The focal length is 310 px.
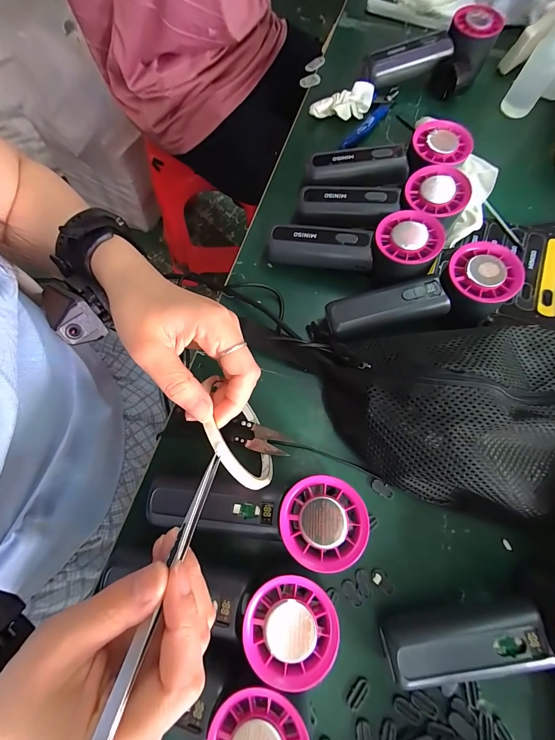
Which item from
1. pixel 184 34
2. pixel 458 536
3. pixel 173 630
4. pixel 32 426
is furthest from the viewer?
pixel 184 34

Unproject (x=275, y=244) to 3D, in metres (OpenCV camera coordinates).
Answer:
(-0.002, -0.120, 0.301)

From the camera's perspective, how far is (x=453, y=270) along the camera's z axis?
263mm

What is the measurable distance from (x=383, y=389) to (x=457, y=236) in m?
0.197

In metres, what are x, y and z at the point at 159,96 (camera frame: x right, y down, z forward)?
(-0.198, -0.460, 0.525)

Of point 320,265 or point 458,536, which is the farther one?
point 320,265

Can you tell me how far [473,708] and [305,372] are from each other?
26.8 centimetres

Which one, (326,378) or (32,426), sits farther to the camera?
(326,378)

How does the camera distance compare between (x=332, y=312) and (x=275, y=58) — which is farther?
(x=275, y=58)

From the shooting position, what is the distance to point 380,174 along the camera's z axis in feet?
1.065

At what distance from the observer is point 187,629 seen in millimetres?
130

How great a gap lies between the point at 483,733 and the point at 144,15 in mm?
872

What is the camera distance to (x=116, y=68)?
20.02 inches

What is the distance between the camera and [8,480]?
186 mm

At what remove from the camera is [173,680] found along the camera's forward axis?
12.1 centimetres

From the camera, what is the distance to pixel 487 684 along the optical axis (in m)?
0.224

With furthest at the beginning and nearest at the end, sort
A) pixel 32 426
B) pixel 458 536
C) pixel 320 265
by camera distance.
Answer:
pixel 320 265 > pixel 458 536 > pixel 32 426

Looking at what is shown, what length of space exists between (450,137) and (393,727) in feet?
1.607

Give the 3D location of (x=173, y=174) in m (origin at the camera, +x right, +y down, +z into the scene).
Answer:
(-0.248, -0.468, 0.748)

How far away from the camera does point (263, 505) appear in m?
0.223

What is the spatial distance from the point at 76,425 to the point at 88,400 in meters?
0.025

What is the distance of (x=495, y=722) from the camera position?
0.710 feet

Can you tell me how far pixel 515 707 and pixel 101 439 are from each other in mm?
392
